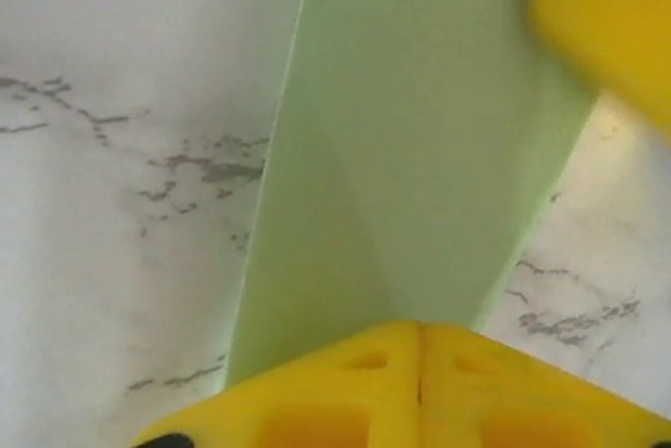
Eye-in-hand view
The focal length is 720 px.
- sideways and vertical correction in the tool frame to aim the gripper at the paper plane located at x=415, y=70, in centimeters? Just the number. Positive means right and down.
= [-0.1, -3.6]
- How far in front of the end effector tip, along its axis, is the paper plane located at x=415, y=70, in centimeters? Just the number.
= 1.6
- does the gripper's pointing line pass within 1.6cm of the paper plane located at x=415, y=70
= no
